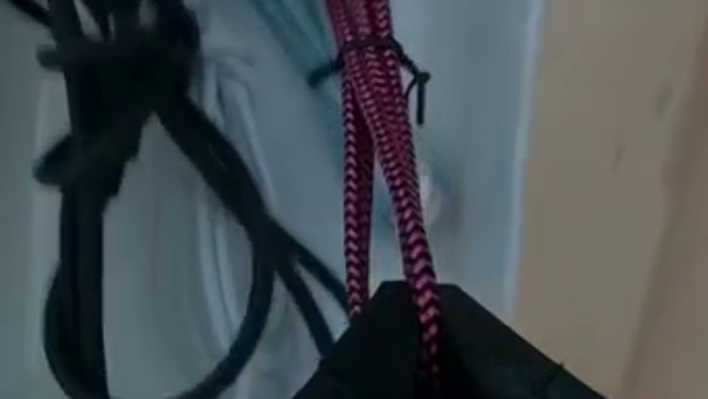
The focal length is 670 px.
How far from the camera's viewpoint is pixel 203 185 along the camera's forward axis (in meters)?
0.193

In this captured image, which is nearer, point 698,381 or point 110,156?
point 110,156

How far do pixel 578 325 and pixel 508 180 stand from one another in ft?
0.169

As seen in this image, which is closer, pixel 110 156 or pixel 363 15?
pixel 363 15

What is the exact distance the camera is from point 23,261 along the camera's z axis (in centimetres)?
19.6

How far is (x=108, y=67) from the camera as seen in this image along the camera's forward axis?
166 millimetres

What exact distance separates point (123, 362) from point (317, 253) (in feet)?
0.218

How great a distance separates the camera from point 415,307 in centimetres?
9.4

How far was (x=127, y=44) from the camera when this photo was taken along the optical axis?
16.6 centimetres

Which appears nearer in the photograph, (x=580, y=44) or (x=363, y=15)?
(x=363, y=15)

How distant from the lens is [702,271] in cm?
21.2

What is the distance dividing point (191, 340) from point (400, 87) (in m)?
0.118

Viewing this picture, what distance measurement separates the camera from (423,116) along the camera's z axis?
0.198 m

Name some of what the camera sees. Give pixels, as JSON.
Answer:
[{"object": "dark red cable", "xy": [379, 118]}]

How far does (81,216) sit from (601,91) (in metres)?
0.155

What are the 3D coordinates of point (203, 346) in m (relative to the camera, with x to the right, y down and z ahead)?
(-0.045, 0.044, 0.200)

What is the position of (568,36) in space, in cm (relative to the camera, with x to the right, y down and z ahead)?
(6.6, -5.0, 20.6)

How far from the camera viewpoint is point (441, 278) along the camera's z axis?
0.666 ft
